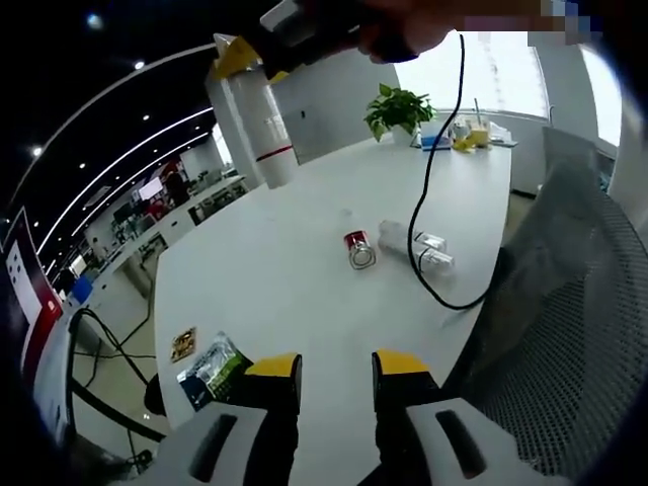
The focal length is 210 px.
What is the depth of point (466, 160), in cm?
62.0
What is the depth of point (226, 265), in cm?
46.7
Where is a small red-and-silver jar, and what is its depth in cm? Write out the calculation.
Position in the image: (355, 251)
Edge pixels: (355, 231), (365, 268)
Size in pixels = sqrt((365 - 355)^2 + (268 - 231)^2) = 38 px
Real size: about 6.1 cm
Depth = focal length * real size / size in pixels = 210 * 6.1 / 38 = 33.7 cm
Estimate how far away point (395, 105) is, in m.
0.869
